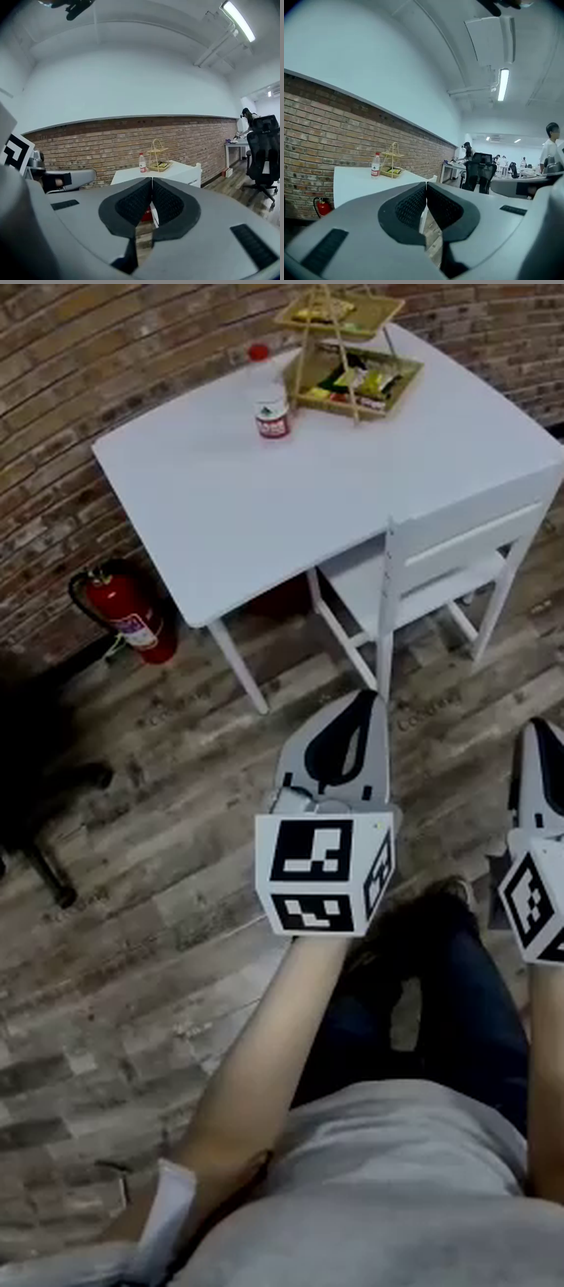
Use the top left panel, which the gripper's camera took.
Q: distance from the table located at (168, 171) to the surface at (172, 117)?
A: roughly 0.86 meters
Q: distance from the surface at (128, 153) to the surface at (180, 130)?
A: roughly 0.89 meters
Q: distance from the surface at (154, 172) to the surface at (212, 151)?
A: roughly 1.44 meters
